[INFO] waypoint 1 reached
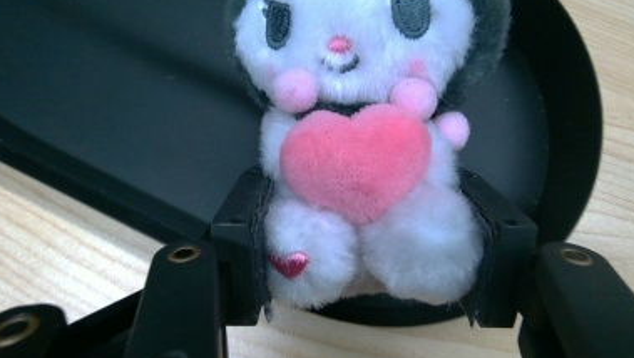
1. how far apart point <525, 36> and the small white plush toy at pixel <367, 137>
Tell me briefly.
Straight line: 13.5cm.
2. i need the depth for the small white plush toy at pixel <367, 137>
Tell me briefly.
The small white plush toy at pixel <367, 137> sits about 6.3cm away.
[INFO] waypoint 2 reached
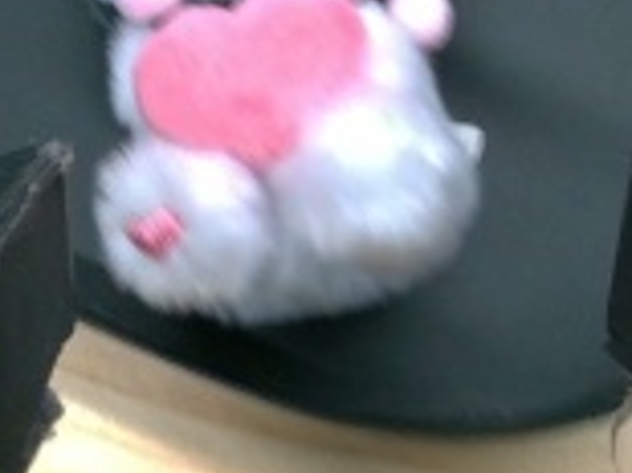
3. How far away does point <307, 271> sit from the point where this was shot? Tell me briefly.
The camera is 11.9cm from point <307, 271>.
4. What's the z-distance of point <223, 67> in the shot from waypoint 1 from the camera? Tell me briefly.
Maybe 16.1cm.
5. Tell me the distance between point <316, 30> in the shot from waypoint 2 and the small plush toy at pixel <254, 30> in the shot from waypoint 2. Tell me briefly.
~1.1cm
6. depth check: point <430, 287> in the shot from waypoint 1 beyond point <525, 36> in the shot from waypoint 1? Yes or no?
No
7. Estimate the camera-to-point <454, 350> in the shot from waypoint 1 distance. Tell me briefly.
Its depth is about 13.8cm.
